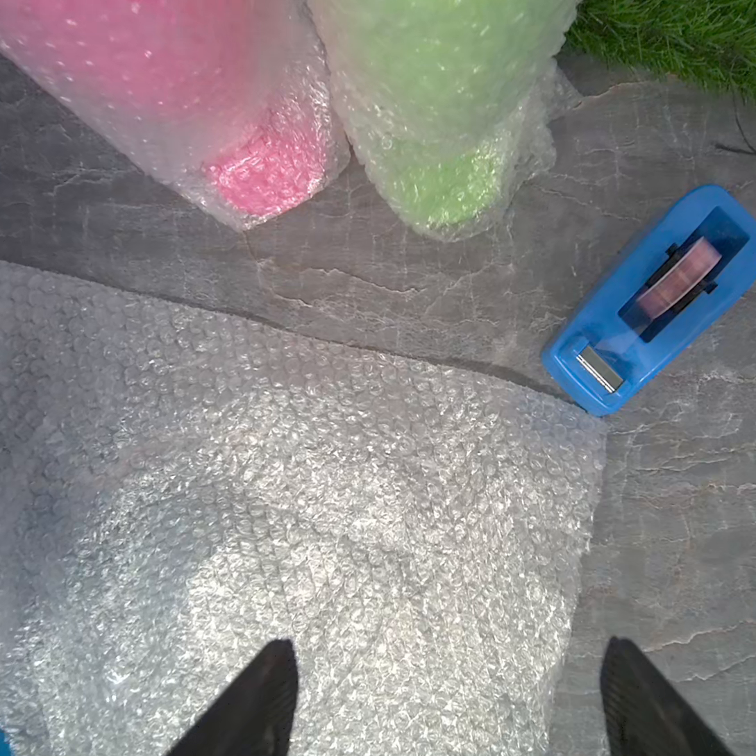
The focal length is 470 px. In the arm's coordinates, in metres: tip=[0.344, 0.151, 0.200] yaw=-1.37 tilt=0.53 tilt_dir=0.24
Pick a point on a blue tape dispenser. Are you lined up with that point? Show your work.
Blue tape dispenser: pixel (675, 282)
Going straight down, the gripper lands at: (455, 519)
Offset right in the image: about 0.106 m
Offset up in the image: about 0.116 m
Image right, in the arm's axes = (cos(yaw), sin(yaw)) = (cos(-1.37), sin(-1.37)) = (0.199, -0.980)
Image up, in the arm's axes = (-sin(yaw), cos(yaw)) = (0.980, 0.199)
Move = offset right * image right + offset up * image up = 0.106 * (0.199, -0.980) + 0.116 * (0.980, 0.199) = (0.135, -0.081) m
New position = tip + move = (0.344, 0.151) + (0.135, -0.081) = (0.479, 0.070) m
Length of the move = sqrt(0.135^2 + (-0.081)^2) = 0.157 m
Lined up (within 0.02 m)? 0.157 >= 0.02, so no
